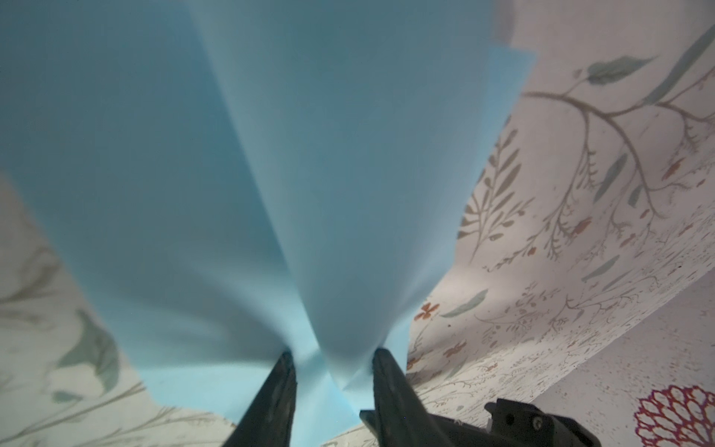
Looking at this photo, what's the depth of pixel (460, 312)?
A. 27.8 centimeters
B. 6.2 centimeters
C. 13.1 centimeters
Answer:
C
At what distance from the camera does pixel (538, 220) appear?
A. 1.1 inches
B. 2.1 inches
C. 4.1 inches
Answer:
C
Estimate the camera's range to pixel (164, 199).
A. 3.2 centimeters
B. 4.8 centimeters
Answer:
B
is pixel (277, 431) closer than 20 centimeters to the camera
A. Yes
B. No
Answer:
A
